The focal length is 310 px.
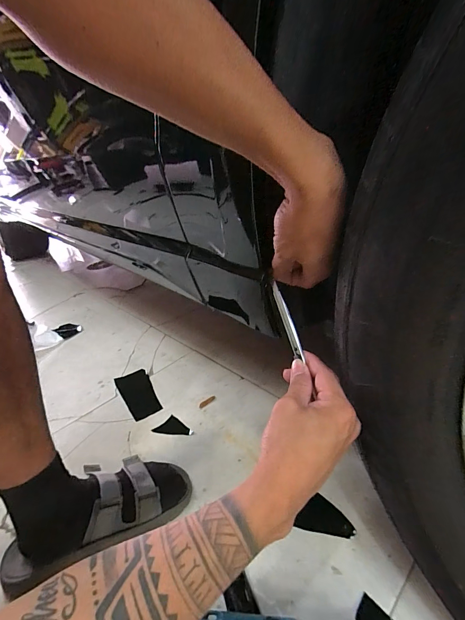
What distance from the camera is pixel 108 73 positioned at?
0.589ft

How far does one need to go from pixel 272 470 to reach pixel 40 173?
185.3 centimetres

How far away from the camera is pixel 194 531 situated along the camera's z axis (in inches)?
8.10

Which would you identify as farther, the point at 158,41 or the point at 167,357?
the point at 167,357

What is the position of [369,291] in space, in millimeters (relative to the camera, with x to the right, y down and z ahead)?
(93, -13, 213)

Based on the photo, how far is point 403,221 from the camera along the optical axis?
6.94 inches

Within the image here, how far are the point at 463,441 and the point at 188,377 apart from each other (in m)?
0.607

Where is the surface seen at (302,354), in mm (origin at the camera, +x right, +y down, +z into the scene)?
(67, 43, 302)

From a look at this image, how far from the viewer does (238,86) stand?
172 millimetres

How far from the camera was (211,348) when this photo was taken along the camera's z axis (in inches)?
33.04

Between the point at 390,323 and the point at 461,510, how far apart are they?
0.505ft

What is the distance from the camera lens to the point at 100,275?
1549 millimetres

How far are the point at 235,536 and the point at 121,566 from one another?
0.238 feet

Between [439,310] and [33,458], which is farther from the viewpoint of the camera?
[33,458]

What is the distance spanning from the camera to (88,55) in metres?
0.170

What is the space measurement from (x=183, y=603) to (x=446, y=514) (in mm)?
200

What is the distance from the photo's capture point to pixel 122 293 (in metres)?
1.295

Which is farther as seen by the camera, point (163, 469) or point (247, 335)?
point (247, 335)

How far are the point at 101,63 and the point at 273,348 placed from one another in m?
0.668

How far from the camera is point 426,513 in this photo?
249 mm

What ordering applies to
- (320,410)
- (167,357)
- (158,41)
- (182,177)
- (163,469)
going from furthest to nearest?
(167,357)
(182,177)
(163,469)
(320,410)
(158,41)

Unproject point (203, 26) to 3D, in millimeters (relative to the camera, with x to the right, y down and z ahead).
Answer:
(-15, -147, 164)

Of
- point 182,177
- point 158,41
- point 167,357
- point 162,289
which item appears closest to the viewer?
point 158,41
